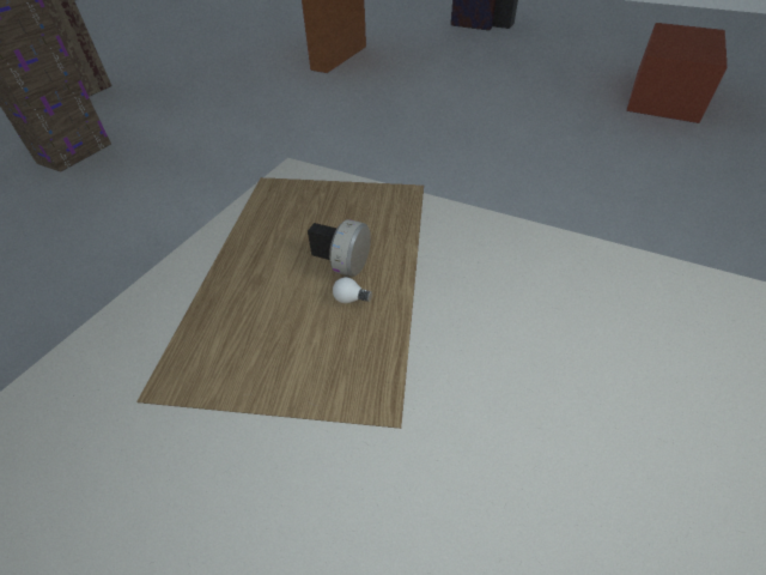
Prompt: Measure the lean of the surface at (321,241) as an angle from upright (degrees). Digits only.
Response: 1

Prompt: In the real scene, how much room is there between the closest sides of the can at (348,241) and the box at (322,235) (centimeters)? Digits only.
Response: 1.8

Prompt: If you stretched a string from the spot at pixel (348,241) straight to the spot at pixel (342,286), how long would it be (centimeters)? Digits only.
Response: 6.7

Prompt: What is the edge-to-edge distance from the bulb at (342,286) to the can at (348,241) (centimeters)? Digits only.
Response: 0.8

